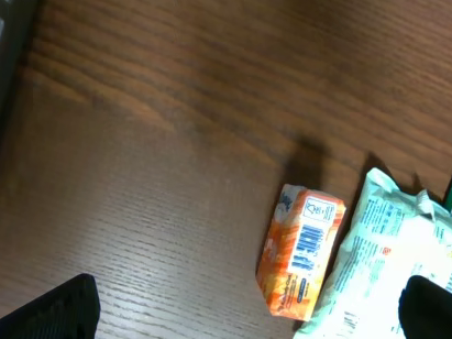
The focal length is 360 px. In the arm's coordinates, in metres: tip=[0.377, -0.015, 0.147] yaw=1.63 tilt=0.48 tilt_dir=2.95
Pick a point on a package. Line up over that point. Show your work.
Package: at (308, 212)
Where the gripper would land: (217, 218)
Error right in the image: about 0.049 m
Error up in the image: about 0.010 m
Image right, in the arm's axes = (cos(yaw), sin(yaw)) = (cos(1.63), sin(1.63)) = (-0.059, 0.998)
Image up, in the arm's axes = (-sin(yaw), cos(yaw)) = (-0.998, -0.059)
Move = error right * image right + error up * image up = 0.049 * (-0.059, 0.998) + 0.010 * (-0.998, -0.059) = (-0.013, 0.048) m
Target = tip + move = (0.377, -0.015) + (-0.013, 0.048) = (0.364, 0.033) m
Distance to move = sqrt((-0.013)^2 + 0.048^2) = 0.050 m
Already lined up (within 0.02 m)? 0.050 >= 0.02, so no
